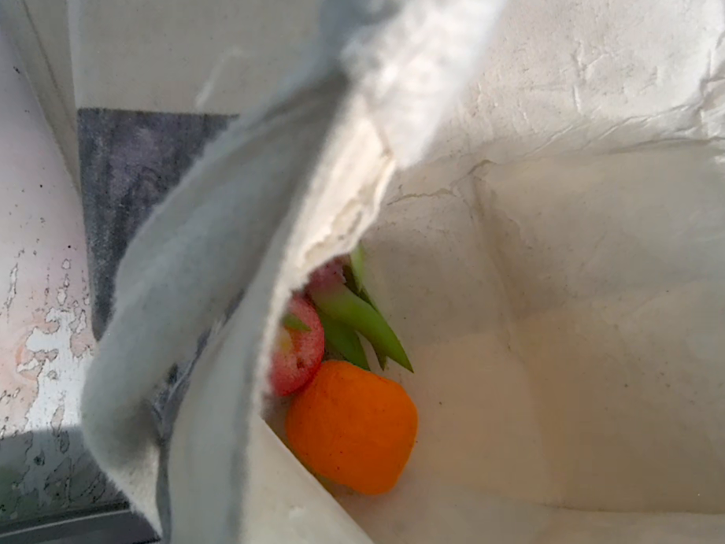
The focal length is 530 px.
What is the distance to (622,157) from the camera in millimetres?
284

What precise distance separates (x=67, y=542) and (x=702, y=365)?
29.9cm

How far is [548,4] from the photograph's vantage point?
0.237 metres

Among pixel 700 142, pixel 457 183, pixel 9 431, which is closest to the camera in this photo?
pixel 9 431

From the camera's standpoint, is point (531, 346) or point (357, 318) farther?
point (531, 346)

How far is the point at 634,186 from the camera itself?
0.281 meters

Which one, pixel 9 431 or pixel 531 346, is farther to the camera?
pixel 531 346

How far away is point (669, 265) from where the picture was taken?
28.3cm

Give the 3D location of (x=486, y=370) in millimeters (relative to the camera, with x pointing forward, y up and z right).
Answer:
(315, -50, 62)

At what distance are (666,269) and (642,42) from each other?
9.5 centimetres

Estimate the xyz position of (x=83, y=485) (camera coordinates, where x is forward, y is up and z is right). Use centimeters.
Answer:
(25.9, -10.8, -14.9)

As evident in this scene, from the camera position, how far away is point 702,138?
0.273 meters

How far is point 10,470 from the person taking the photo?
9.36 inches

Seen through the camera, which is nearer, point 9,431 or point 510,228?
point 9,431

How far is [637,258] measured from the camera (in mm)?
285

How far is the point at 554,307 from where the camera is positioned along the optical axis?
307 millimetres

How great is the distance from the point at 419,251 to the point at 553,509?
143 mm

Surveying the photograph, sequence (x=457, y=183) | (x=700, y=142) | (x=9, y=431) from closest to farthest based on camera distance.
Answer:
(x=9, y=431)
(x=700, y=142)
(x=457, y=183)

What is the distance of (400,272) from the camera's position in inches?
12.17

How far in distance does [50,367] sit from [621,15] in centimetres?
29.4

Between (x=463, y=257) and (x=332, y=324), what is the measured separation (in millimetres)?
78

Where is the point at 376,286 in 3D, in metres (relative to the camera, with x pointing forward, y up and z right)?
(0.305, -0.008, 0.004)

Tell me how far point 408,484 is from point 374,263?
113 mm
